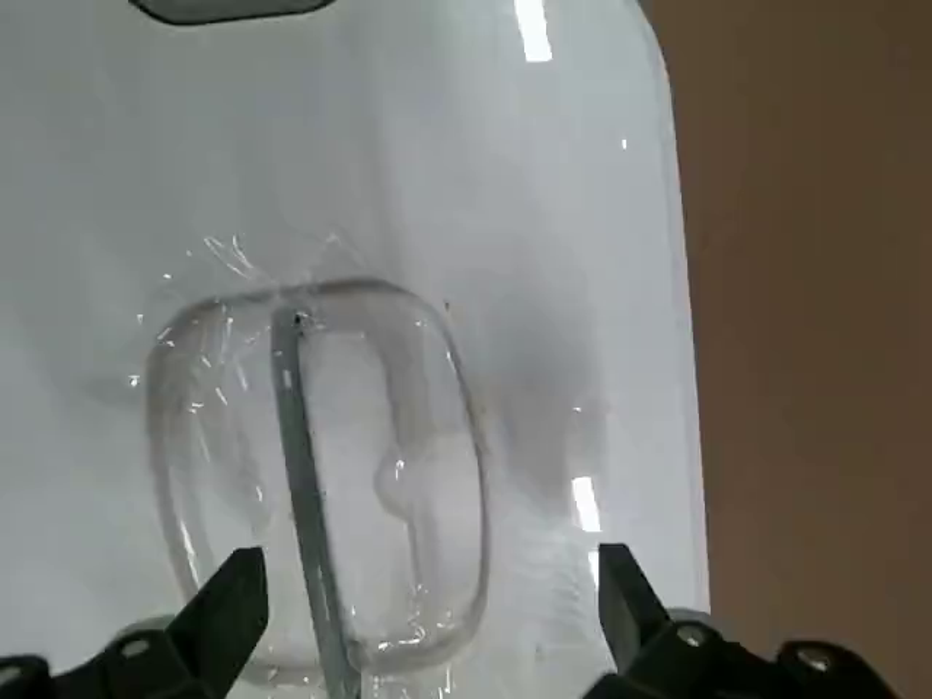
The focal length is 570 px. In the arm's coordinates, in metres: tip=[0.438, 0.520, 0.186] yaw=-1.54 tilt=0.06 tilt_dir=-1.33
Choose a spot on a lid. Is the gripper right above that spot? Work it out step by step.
Lid: pixel (364, 261)
Where the gripper would land: (436, 502)
Offset right in the image ≈ -0.023 m
Offset up in the image ≈ 0.081 m
Image right, in the arm's axes = (cos(yaw), sin(yaw)) = (cos(-1.54), sin(-1.54)) = (0.031, -1.000)
Image up, in the arm's axes = (-sin(yaw), cos(yaw)) = (1.000, 0.031)
Move = offset right · image right + offset up · image up = -0.023 · (0.031, -1.000) + 0.081 · (1.000, 0.031) = (0.080, 0.026) m
Target = tip + move = (0.438, 0.520) + (0.080, 0.026) = (0.518, 0.546) m
Length of the move = √(0.080² + 0.026²) = 0.084 m
Lined up (within 0.02 m)? 0.084 ≥ 0.02, so no
